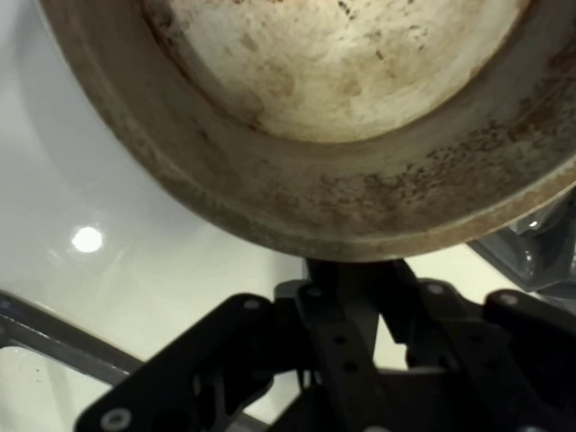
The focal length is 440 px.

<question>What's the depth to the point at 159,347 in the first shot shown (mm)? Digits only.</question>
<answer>210</answer>
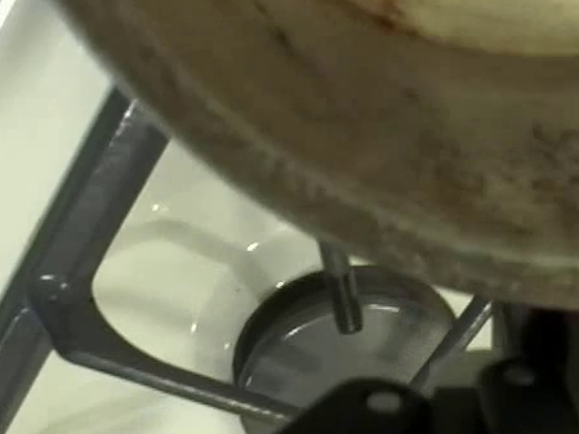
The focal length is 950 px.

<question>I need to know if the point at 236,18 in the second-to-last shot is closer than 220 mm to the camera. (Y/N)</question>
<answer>Y</answer>
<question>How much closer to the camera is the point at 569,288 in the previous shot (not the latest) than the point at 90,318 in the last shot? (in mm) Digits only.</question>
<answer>49</answer>
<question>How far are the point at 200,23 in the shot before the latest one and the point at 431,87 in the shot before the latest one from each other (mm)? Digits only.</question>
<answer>82</answer>
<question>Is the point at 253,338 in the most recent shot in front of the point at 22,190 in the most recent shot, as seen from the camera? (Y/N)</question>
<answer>N</answer>
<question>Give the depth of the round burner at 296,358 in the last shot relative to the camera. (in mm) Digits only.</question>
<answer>310</answer>
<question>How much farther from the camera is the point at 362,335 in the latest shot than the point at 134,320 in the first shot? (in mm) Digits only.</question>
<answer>102</answer>
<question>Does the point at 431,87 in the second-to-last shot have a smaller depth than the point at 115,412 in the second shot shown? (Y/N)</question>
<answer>Y</answer>
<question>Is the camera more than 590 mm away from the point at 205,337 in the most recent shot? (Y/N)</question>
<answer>N</answer>
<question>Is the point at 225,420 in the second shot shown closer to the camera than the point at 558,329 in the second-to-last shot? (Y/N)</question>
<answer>N</answer>
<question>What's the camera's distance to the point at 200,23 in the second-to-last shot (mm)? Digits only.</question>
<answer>141</answer>
